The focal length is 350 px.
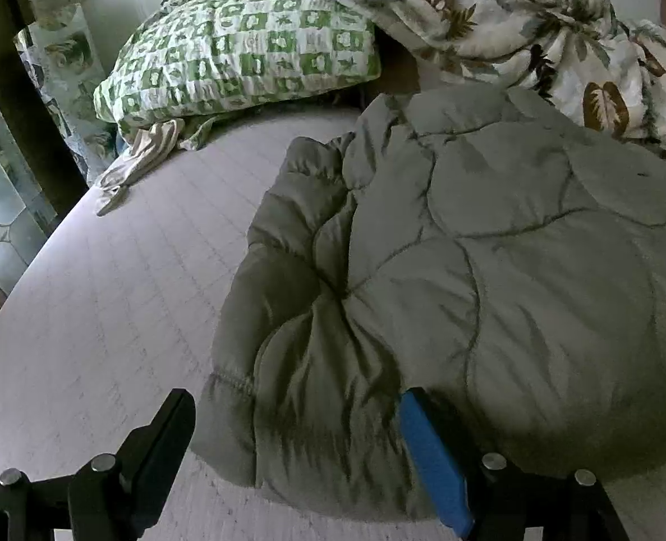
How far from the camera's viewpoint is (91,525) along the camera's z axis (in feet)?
0.14

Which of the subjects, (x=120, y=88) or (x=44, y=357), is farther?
(x=120, y=88)

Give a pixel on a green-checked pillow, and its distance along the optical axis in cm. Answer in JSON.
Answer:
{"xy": [235, 58], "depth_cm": 46.5}

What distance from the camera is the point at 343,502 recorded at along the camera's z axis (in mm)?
105

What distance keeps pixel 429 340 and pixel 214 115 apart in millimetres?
570

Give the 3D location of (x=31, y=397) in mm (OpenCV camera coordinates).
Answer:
(-243, 98, 189)

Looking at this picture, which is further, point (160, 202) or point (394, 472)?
point (160, 202)

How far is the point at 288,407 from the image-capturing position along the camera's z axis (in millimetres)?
121

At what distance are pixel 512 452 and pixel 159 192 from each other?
0.45m

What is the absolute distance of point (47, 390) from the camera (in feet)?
0.63

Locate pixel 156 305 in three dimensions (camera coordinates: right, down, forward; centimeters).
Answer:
(-13.4, 2.4, 24.0)

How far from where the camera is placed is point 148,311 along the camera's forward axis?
236 millimetres

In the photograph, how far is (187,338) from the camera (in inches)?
8.35

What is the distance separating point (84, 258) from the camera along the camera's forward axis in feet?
1.05

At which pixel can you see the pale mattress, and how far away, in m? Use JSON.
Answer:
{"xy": [100, 311], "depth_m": 0.246}

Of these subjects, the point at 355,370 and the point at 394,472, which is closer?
the point at 394,472

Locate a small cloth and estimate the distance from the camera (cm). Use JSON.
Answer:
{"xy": [139, 159], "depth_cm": 47.8}

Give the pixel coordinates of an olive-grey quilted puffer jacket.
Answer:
(493,277)

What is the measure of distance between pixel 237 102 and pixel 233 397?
53.3 centimetres

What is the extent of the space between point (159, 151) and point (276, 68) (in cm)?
23.0

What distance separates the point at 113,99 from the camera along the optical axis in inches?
21.46
